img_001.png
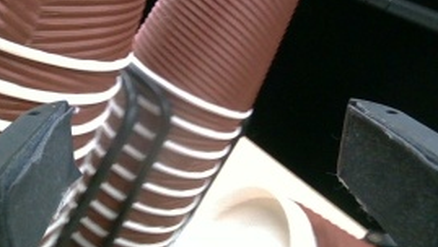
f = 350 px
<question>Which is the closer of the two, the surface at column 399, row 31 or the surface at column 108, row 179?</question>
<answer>The surface at column 108, row 179</answer>
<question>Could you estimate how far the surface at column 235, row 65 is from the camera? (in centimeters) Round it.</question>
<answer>Approximately 19 centimeters</answer>
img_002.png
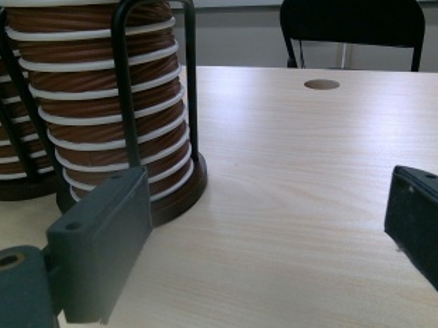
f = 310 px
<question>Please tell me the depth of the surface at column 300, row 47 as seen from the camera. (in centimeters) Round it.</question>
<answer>Approximately 142 centimeters</answer>
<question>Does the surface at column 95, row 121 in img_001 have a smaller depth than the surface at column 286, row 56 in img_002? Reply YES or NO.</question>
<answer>YES</answer>
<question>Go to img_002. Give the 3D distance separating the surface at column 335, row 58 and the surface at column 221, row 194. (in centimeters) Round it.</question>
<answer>Approximately 144 centimeters</answer>
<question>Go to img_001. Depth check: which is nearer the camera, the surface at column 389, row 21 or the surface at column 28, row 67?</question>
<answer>The surface at column 28, row 67</answer>
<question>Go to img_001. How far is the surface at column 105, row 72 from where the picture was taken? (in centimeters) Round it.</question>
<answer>Approximately 13 centimeters</answer>
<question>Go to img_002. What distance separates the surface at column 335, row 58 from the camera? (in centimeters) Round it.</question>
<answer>Approximately 144 centimeters</answer>
